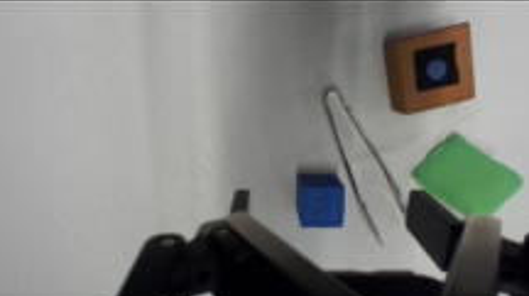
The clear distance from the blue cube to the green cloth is 113 mm.
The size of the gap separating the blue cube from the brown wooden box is 113 mm.
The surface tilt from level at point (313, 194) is 1 degree.
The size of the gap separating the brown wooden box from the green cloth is 56 mm.
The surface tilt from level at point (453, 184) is 29 degrees.
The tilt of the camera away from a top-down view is 12 degrees.
